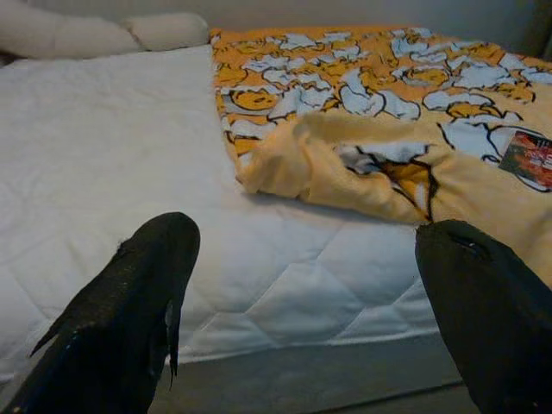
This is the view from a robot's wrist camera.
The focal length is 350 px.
Q1. How far back from the lens is the spot at x=282, y=329?
1. 33.1 in
2. 129.2 in
3. 65.4 in
4. 16.7 in
A1. 4.

Q2. i need the depth for the spot at x=452, y=240
1. 1.6 in
2. 0.8 in
3. 3.3 in
A2. 3.

Q3. How far into the scene is the spot at x=451, y=316, counting from the camera?
1. 1.9 in
2. 5.4 in
3. 9.2 in
4. 3.2 in
A3. 4.

Q4. Based on this photo, what's the distance between the spot at x=403, y=167 and the spot at x=452, y=215?
1. 3.3 in
2. 1.5 in
A4. 1.

Q5. What's the range from the camera to the spot at x=452, y=215?
1. 16.7 in
2. 9.0 in
A5. 1.

Q6. For this image, determine the depth of the spot at x=403, y=167.
1. 17.8 in
2. 37.2 in
A6. 1.

Q7. Say the depth of the spot at x=257, y=53.
1. 42.9 in
2. 115.1 in
3. 70.2 in
4. 188.5 in
A7. 1.

